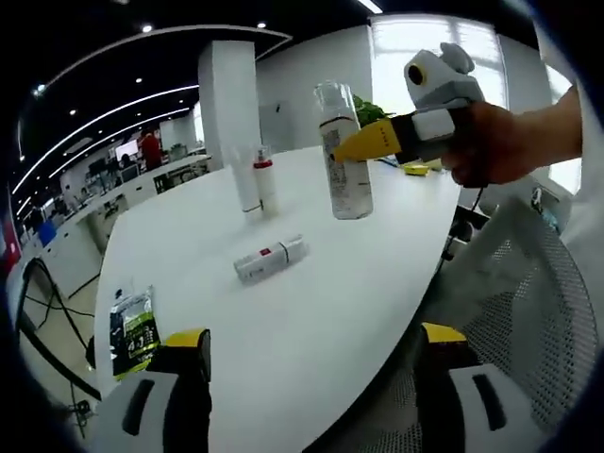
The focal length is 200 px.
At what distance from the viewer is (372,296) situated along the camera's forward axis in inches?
9.79

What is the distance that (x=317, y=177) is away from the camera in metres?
0.712

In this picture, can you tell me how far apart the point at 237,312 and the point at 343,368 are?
150 millimetres

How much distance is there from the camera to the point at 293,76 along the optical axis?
2432 millimetres

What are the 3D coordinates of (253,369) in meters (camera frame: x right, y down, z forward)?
(-0.061, 0.138, 0.172)

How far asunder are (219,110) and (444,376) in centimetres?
295.3

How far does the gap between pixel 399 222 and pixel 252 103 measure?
292.6cm

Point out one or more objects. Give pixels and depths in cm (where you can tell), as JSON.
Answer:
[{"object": "green sachet", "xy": [132, 330]}, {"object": "small white bottle", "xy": [270, 261], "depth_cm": 29.4}, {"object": "white tube", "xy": [247, 179], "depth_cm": 38.2}, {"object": "mesh chair", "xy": [538, 311]}, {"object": "white table", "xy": [377, 274], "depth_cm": 28.3}, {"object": "red-collared pump bottle", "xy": [266, 179], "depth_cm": 40.1}]

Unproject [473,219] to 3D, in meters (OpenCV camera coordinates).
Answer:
(0.648, -0.080, 0.602)

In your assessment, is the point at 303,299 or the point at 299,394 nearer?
the point at 299,394

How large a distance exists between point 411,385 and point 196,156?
3156mm

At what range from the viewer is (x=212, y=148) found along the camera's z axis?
2448mm

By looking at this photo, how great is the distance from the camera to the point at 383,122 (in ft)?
0.378

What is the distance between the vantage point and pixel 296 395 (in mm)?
148

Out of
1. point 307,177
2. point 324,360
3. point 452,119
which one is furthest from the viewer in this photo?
point 307,177

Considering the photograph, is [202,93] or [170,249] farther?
[202,93]

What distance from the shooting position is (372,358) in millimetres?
177

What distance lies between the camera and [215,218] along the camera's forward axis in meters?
0.482
